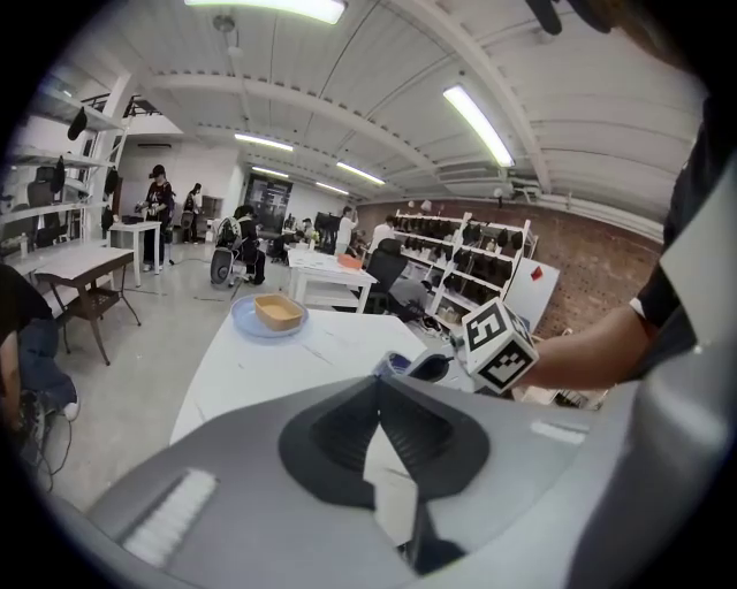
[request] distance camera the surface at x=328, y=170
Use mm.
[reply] 4441 mm
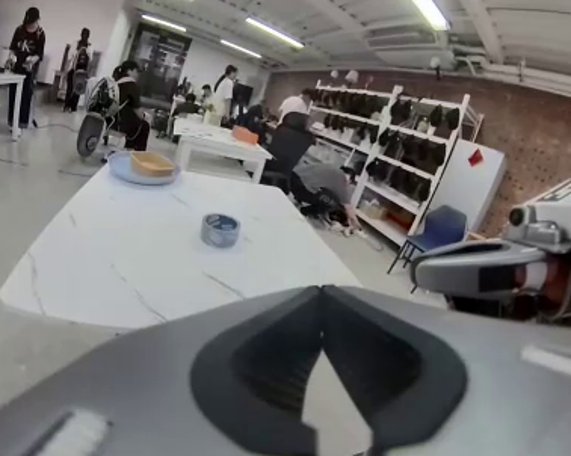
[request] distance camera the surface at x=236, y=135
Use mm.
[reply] 1700 mm
